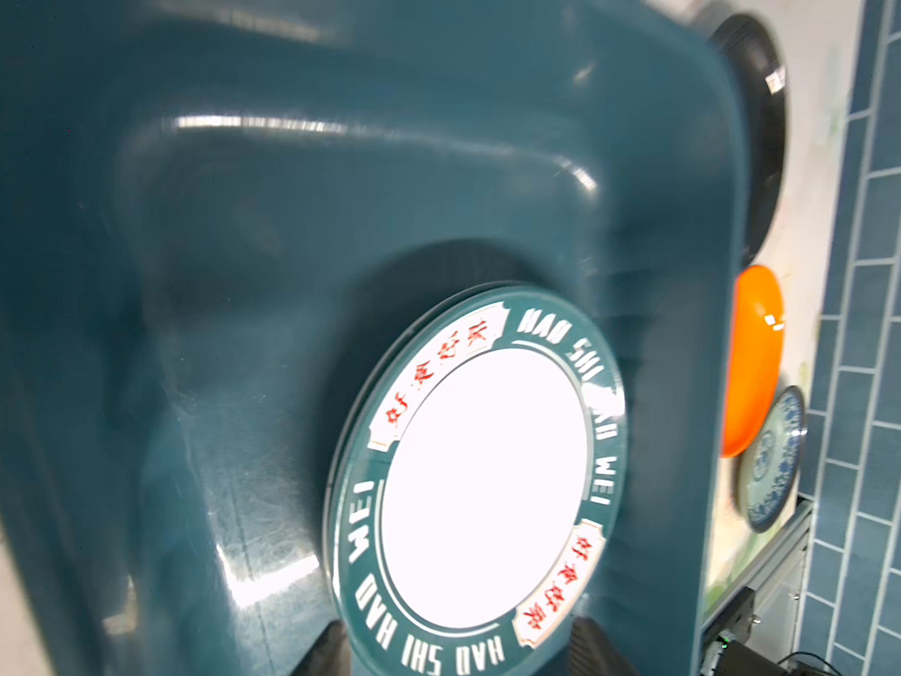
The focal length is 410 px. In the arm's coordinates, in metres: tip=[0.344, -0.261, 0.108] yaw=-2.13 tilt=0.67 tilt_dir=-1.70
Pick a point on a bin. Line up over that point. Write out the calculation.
Bin: pixel (77, 318)
Spot straight below the gripper: (346, 524)
Offset right in the image ≈ -0.064 m
Offset up in the image ≈ 0.068 m
Image right, in the arm's axes = (cos(yaw), sin(yaw)) = (cos(-2.13), sin(-2.13)) = (-0.531, -0.848)
Image up, in the arm's axes = (-sin(yaw), cos(yaw)) = (0.848, -0.531)
Move = offset right × image right + offset up × image up = -0.064 × (-0.531, -0.848) + 0.068 × (0.848, -0.531) = (0.092, 0.018) m
New position = tip + move = (0.344, -0.261) + (0.092, 0.018) = (0.436, -0.243) m
Length of the move = √(0.092² + 0.018²) = 0.094 m
Already lined up (within 0.02 m)? 0.094 ≥ 0.02, so no
